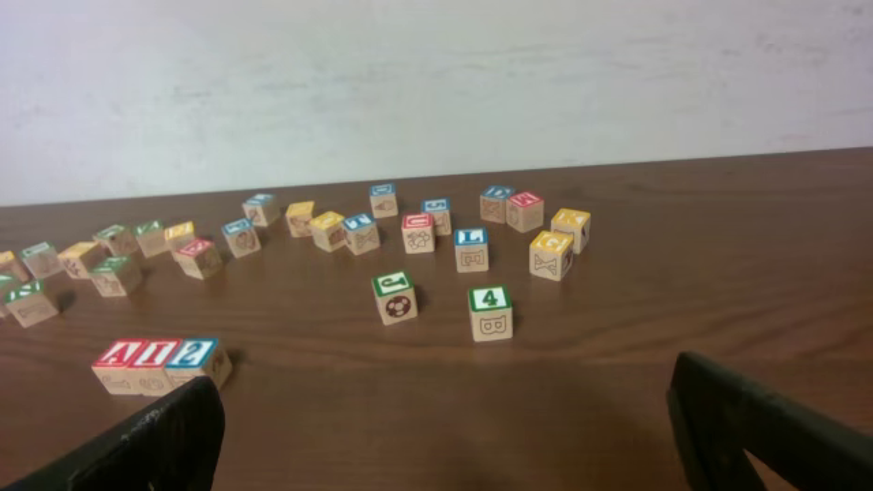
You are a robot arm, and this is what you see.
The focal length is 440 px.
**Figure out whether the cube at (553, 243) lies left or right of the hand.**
right

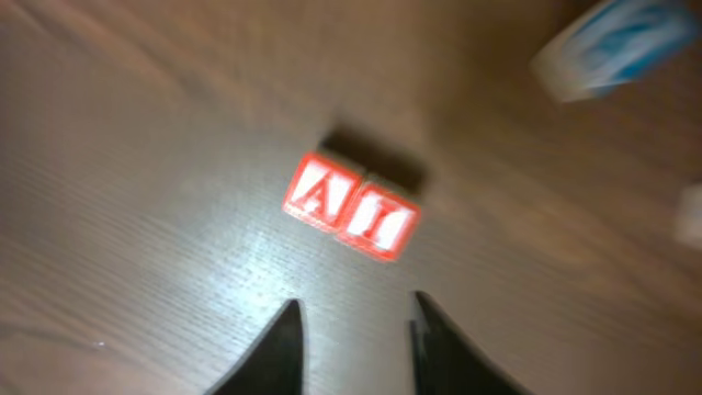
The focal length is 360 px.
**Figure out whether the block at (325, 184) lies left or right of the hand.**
left

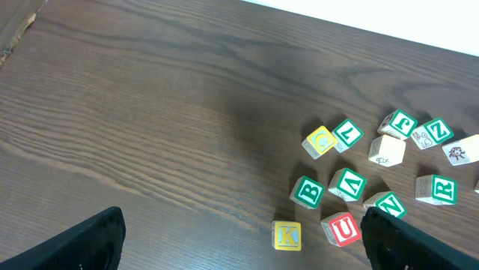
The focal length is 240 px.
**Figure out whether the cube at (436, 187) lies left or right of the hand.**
right

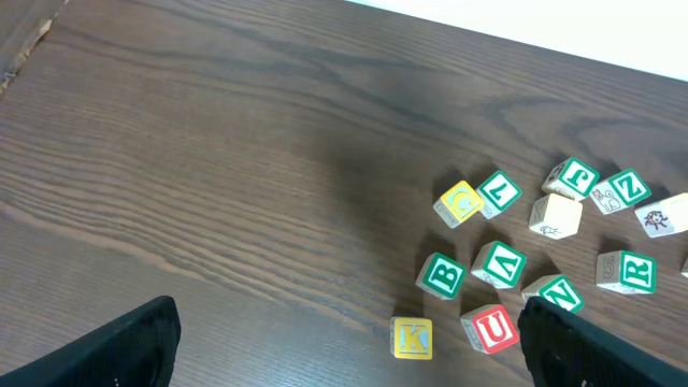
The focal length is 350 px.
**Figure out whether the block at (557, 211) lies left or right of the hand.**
right

